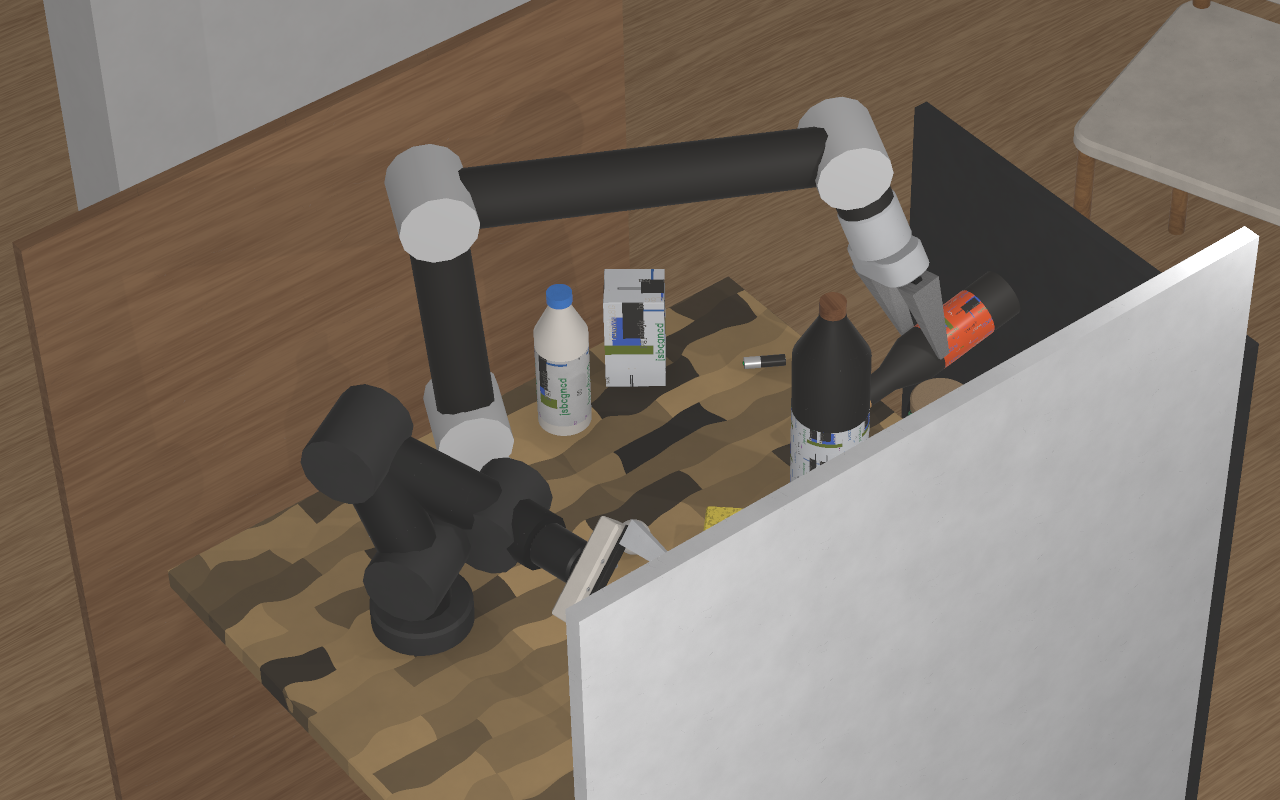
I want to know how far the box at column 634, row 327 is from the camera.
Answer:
Roughly 13.4 feet.
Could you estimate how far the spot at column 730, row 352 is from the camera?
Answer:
Roughly 13.7 feet.
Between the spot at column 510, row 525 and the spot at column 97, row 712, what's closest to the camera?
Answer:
The spot at column 510, row 525.
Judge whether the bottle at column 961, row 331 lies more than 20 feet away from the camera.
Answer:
No.
